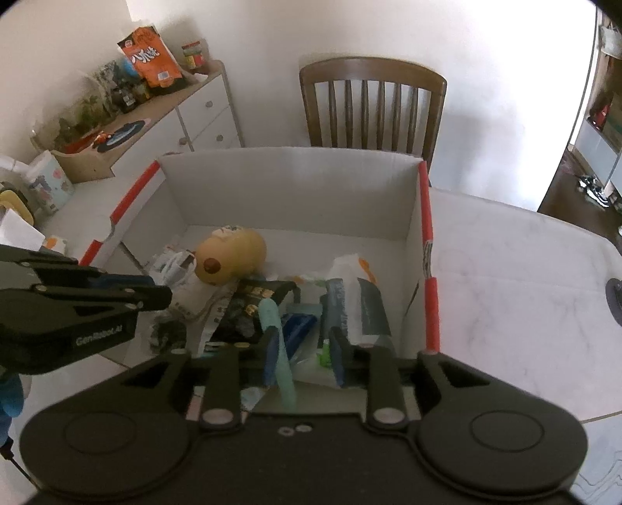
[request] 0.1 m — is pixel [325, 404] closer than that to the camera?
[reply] Nope
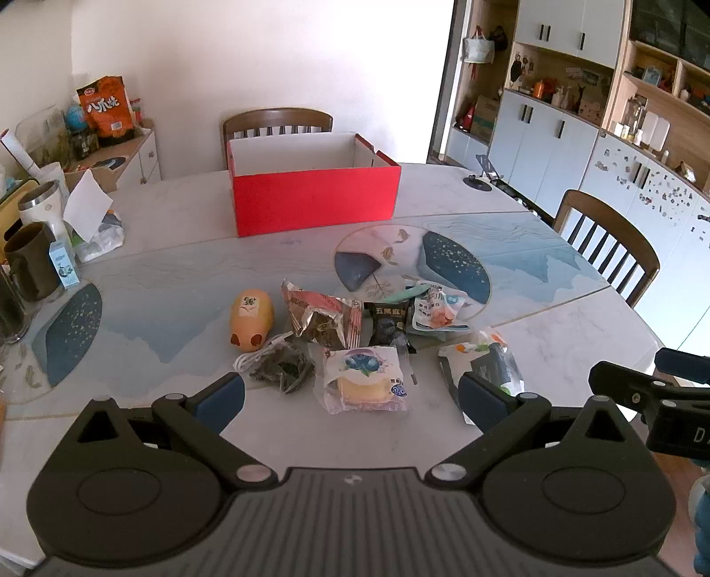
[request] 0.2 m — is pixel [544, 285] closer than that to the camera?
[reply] Nope
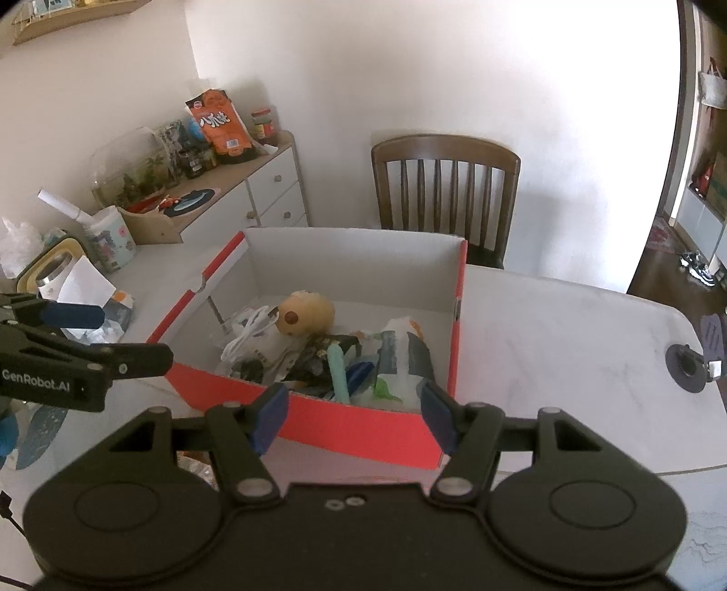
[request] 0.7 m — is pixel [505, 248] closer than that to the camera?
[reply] Nope
